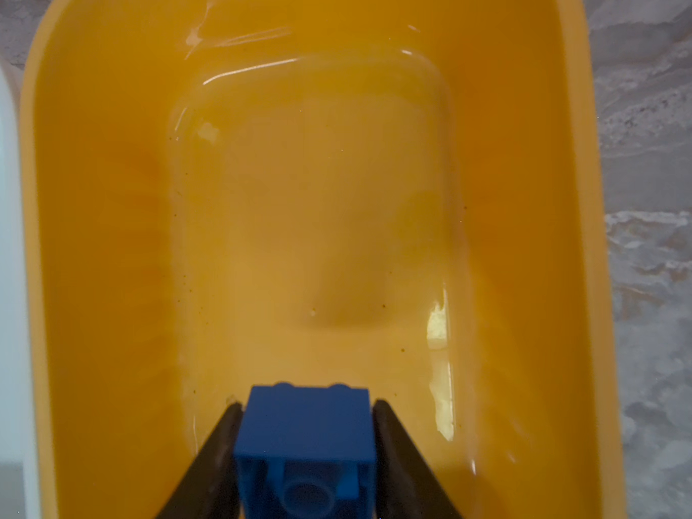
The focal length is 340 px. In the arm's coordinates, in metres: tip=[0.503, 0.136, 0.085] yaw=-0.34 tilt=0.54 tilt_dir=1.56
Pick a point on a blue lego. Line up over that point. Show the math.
Blue lego: pixel (304, 454)
Spot straight below the gripper: (302, 422)
Offset right in the picture ~ 0.005 m
Offset up in the picture ~ 0.005 m (as if seen from straight overhead; perspective puts the point's pixel below the landing spot)
Picture right, in the arm's axes = (cos(yaw), sin(yaw)) = (cos(-0.34), sin(-0.34)) = (0.943, -0.333)
Picture up, in the arm's axes = (-sin(yaw), cos(yaw)) = (0.333, 0.943)
Move = offset right * picture right + offset up * picture up = 0.005 * (0.943, -0.333) + 0.005 * (0.333, 0.943) = (0.006, 0.003) m
Target = tip + move = (0.503, 0.136) + (0.006, 0.003) = (0.509, 0.139) m
Distance to move = sqrt(0.006**2 + 0.003**2) = 0.007 m
Lined up already (within 0.02 m)? 0.007 < 0.02, so yes
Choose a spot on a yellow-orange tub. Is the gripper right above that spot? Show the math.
Yellow-orange tub: pixel (311, 174)
Spot straight below the gripper: (302, 422)
Offset right in the picture ~ -0.008 m (as if seen from straight overhead; perspective puts the point's pixel right of the landing spot)
Offset up in the picture ~ 0.076 m
Picture right, in the arm's axes = (cos(yaw), sin(yaw)) = (cos(-0.34), sin(-0.34)) = (0.943, -0.333)
Picture up, in the arm's axes = (-sin(yaw), cos(yaw)) = (0.333, 0.943)
Move = offset right * picture right + offset up * picture up = -0.008 * (0.943, -0.333) + 0.076 * (0.333, 0.943) = (0.018, 0.074) m
Target = tip + move = (0.503, 0.136) + (0.018, 0.074) = (0.521, 0.210) m
Distance to move = sqrt(0.018**2 + 0.074**2) = 0.076 m
Lined up (within 0.02 m)? 0.076 >= 0.02, so no
